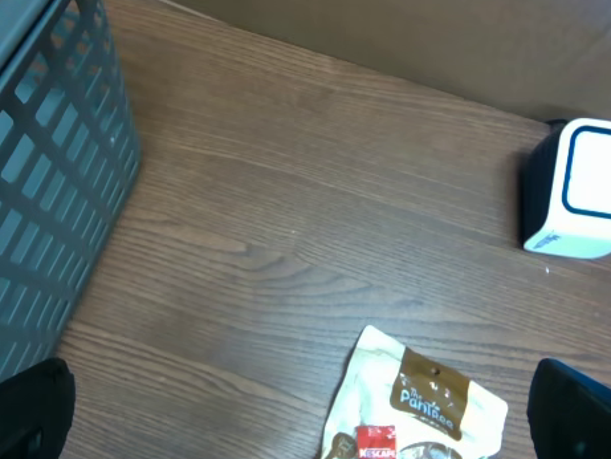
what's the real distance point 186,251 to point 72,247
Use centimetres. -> 12.1 cm
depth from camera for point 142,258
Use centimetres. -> 42.2 cm
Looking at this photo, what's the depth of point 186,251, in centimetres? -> 42.8 cm
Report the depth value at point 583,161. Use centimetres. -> 41.3 cm
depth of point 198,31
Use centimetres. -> 51.1 cm
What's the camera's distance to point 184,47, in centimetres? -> 50.2 cm
